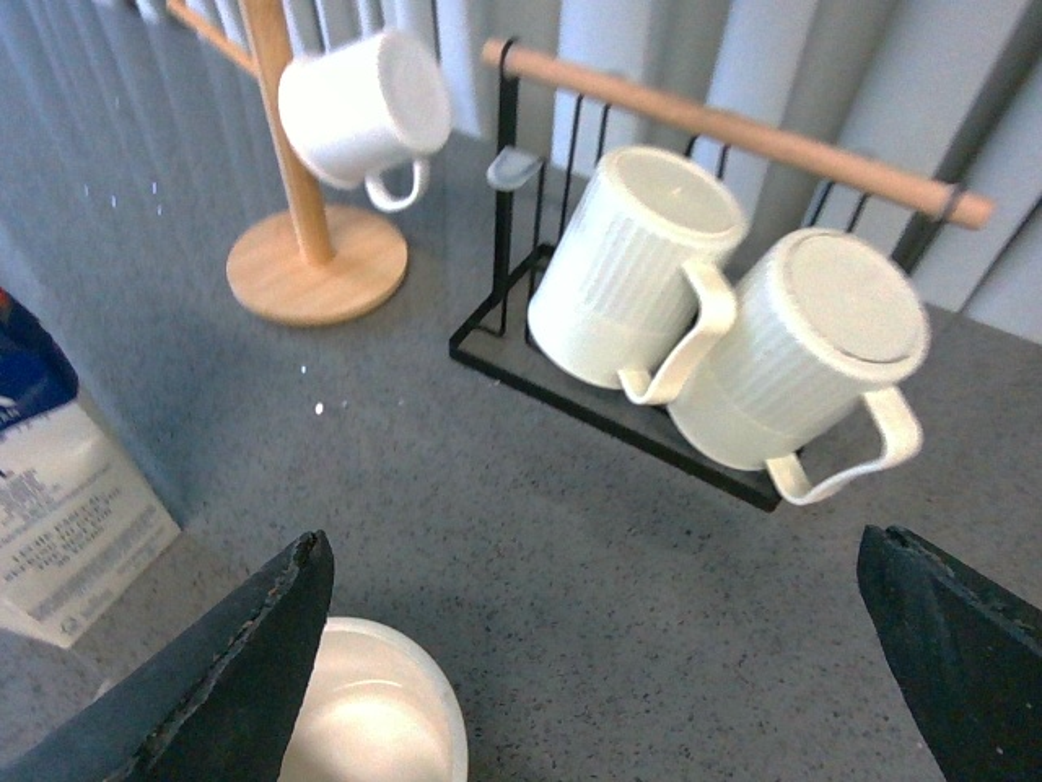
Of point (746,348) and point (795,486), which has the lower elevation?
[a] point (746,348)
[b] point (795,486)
b
